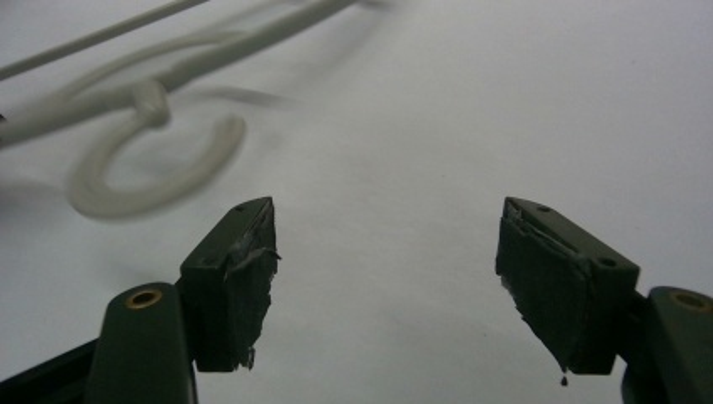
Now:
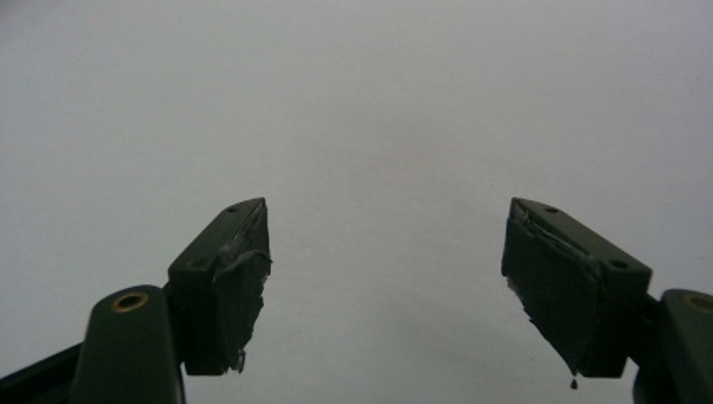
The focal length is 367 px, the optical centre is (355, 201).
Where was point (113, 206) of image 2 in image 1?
[79, 218]
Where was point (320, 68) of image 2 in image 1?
[277, 71]
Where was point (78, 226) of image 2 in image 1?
[45, 241]
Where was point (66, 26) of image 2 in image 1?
[26, 45]
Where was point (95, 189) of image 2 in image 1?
[60, 204]
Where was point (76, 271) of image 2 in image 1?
[44, 285]
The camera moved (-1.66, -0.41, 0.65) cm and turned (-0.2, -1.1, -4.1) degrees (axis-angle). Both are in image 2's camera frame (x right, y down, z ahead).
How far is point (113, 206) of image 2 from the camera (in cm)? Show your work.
Same point in image 1: (79, 218)
Lens distortion: small
Corrected for the turn = (79, 218) rotated by (0.2, 1.1, 4.1) degrees = (89, 197)
Disparity in x = 89 - 113 = -24 px
Pixels from centre = 89 - 355 = -266 px
Depth = (focal length * move right - pixels from centre * move ahead) / disparity = (367 * (-1.66) - (-266) * 0.65) / (-24) = (-609.22 - (-172.9)) / (-24) = -436.32 / (-24) = 18.2 cm
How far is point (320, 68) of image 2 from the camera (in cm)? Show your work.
Same point in image 1: (277, 71)
Lens distortion: small
Corrected for the turn = (277, 71) rotated by (0.2, 1.1, 4.1) degrees = (294, 65)
Disparity in x = 294 - 320 = -26 px
Pixels from centre = 294 - 355 = -61 px
Depth = (focal length * move right - pixels from centre * move ahead) / disparity = (367 * (-1.66) - (-61) * 0.65) / (-26) = (-609.22 - (-39.65)) / (-26) = -569.57 / (-26) = 21.9 cm
